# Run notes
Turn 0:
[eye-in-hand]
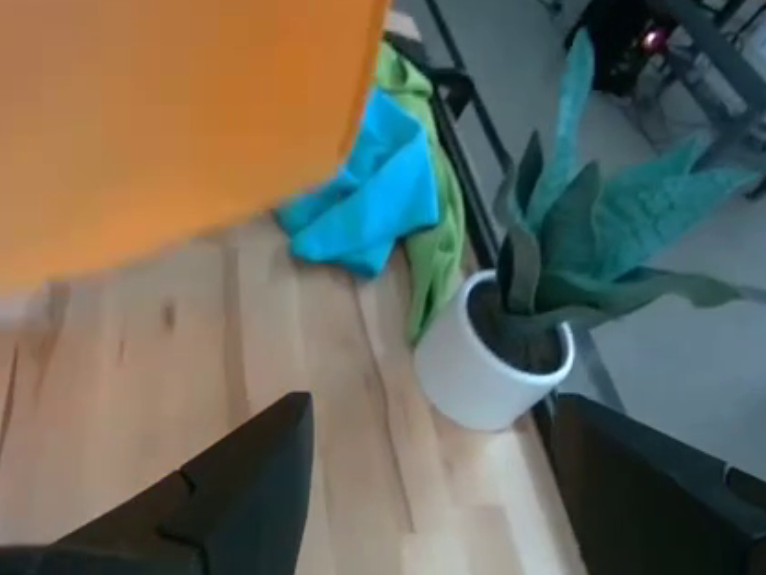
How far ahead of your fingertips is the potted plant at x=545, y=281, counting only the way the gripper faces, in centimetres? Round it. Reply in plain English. Close to 25 centimetres.
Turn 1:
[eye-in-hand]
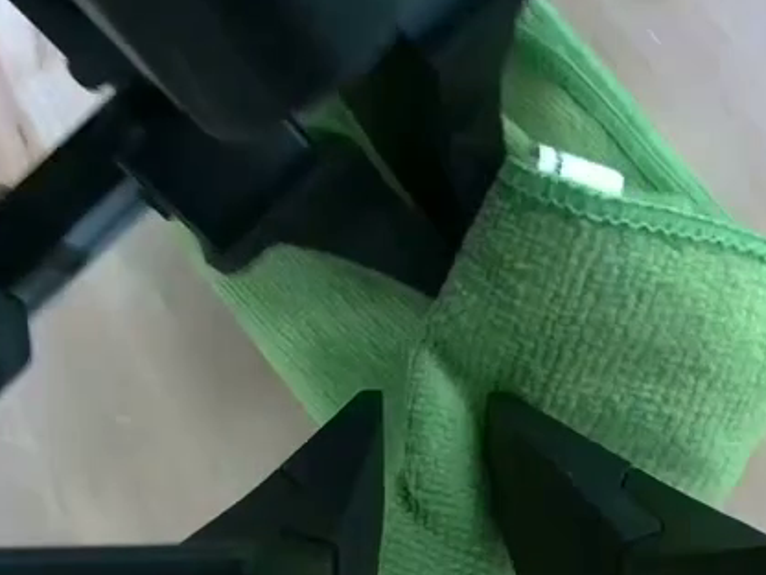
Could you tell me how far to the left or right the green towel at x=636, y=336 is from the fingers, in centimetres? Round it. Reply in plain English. Around 3 centimetres to the right.
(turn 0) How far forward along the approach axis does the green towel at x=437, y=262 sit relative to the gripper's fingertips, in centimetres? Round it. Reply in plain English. Approx. 38 centimetres.
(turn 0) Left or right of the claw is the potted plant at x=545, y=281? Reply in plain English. From what I can see, right.
